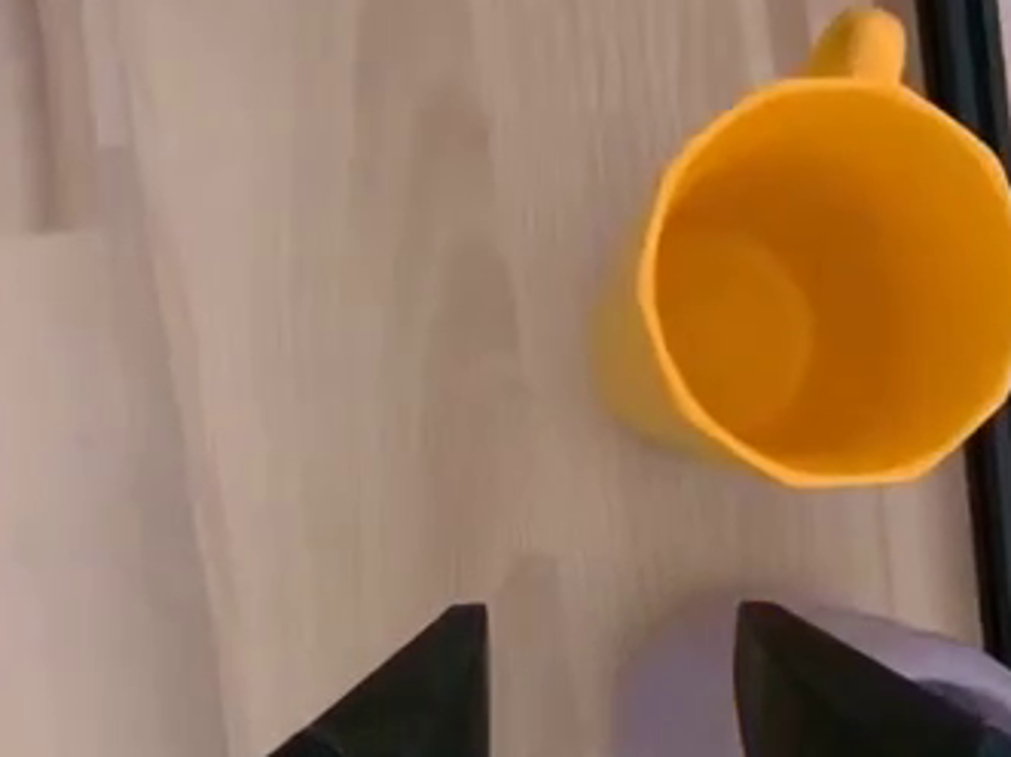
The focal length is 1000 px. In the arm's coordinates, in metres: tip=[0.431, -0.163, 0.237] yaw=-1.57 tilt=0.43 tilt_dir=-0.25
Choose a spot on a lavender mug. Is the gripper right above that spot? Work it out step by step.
Lavender mug: pixel (676, 740)
Where the gripper would land: (492, 568)
Offset right in the image ≈ 0.043 m
Offset up in the image ≈ -0.042 m
Image right, in the arm's axes = (cos(yaw), sin(yaw)) = (cos(-1.57), sin(-1.57)) = (0.001, -1.000)
Image up, in the arm's axes = (-sin(yaw), cos(yaw)) = (1.000, 0.001)
Move = offset right * image right + offset up * image up = 0.043 * (0.001, -1.000) + (-0.042) * (1.000, 0.001) = (-0.042, -0.043) m
New position = tip + move = (0.431, -0.163) + (-0.042, -0.043) = (0.389, -0.206) m
Distance to move = sqrt((-0.042)^2 + (-0.043)^2) = 0.060 m
Lined up (within 0.02 m)? 0.060 >= 0.02, so no
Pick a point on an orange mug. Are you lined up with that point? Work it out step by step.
Orange mug: pixel (838, 279)
Where the gripper would land: (492, 568)
Offset right in the image ≈ 0.094 m
Offset up in the image ≈ 0.082 m
Image right, in the arm's axes = (cos(yaw), sin(yaw)) = (cos(-1.57), sin(-1.57)) = (0.001, -1.000)
Image up, in the arm's axes = (-sin(yaw), cos(yaw)) = (1.000, 0.001)
Move = offset right * image right + offset up * image up = 0.094 * (0.001, -1.000) + 0.082 * (1.000, 0.001) = (0.082, -0.094) m
New position = tip + move = (0.431, -0.163) + (0.082, -0.094) = (0.513, -0.257) m
Distance to move = sqrt(0.082^2 + (-0.094)^2) = 0.125 m
Lined up (within 0.02 m)? 0.125 >= 0.02, so no
